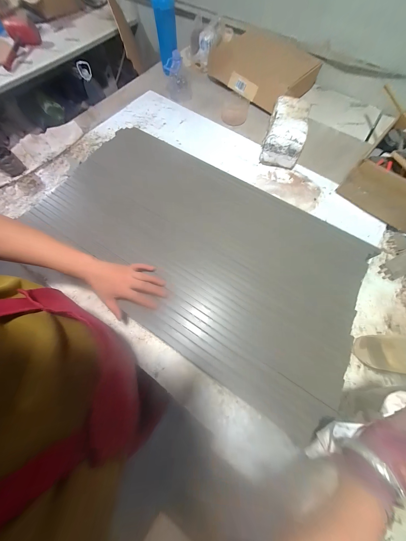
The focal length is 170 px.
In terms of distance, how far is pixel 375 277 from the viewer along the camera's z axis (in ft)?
1.683

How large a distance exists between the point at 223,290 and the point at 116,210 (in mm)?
371

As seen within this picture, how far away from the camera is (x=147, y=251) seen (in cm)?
43.7

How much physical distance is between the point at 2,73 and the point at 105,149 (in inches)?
40.79

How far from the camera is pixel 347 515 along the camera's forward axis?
19.0 cm

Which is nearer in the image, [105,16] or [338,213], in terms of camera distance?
[338,213]

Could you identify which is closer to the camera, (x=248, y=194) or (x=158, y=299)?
(x=158, y=299)

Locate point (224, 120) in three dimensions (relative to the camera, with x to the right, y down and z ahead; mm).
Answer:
(93, -644, 739)

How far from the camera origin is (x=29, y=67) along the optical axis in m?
1.008

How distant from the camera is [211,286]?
41.1 centimetres

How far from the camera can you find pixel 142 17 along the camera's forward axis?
4.244 ft

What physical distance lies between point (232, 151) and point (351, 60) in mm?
746

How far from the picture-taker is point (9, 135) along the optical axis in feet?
3.845

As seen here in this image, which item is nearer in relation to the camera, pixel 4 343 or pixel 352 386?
pixel 4 343

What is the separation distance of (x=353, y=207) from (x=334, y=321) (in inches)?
17.19

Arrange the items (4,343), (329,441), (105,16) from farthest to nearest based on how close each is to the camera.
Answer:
(105,16), (329,441), (4,343)

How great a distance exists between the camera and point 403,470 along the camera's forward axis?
8.10 inches

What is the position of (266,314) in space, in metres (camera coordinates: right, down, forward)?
(0.143, 0.100, 0.389)

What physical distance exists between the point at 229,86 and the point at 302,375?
1118 millimetres

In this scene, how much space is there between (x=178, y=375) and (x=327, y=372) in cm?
31.2

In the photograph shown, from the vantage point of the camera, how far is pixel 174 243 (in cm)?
45.2

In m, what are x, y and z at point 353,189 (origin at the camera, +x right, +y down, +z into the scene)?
(0.484, -0.261, 0.557)

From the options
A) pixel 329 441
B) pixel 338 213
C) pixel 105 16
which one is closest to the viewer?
pixel 329 441
